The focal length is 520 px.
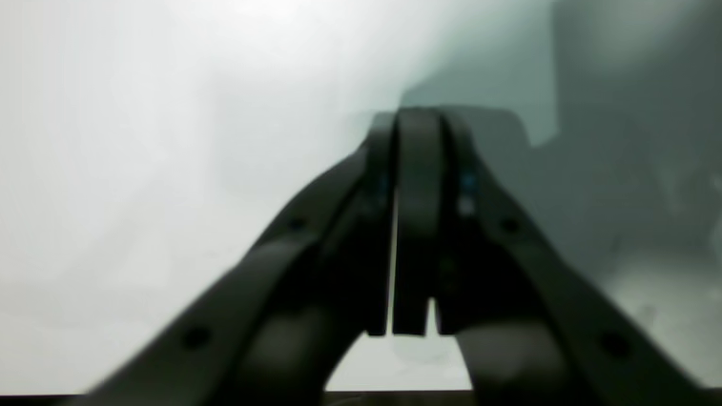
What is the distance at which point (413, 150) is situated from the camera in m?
0.100

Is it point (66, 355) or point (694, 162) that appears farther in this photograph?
point (66, 355)

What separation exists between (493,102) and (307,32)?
0.161 feet

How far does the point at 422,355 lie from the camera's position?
0.566 feet

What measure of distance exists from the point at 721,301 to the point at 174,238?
6.56 inches

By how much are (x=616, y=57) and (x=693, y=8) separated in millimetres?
19

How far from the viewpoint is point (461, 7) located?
116mm

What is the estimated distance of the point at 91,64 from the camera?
0.466 ft

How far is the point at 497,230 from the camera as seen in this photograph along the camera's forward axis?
0.085 meters

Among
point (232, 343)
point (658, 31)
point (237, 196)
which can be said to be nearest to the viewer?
point (232, 343)

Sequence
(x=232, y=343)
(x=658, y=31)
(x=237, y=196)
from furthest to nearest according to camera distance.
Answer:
(x=237, y=196), (x=658, y=31), (x=232, y=343)

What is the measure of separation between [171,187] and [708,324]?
164mm

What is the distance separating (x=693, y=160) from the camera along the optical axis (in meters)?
0.125

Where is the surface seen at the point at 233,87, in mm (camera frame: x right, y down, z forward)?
(-33, -30, 138)

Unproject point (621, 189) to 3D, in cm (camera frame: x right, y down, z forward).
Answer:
(7.0, -0.4, 13.3)

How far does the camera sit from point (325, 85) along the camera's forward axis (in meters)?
0.133

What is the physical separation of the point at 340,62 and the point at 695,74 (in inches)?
3.39

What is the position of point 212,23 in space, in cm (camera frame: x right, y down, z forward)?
(-3.6, -4.5, 13.0)

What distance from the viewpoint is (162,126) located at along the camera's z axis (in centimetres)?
14.8

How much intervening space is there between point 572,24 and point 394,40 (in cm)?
4.2

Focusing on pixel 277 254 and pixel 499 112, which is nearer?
pixel 277 254

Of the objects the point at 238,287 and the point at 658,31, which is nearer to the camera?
the point at 238,287

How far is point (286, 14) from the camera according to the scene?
12.5cm
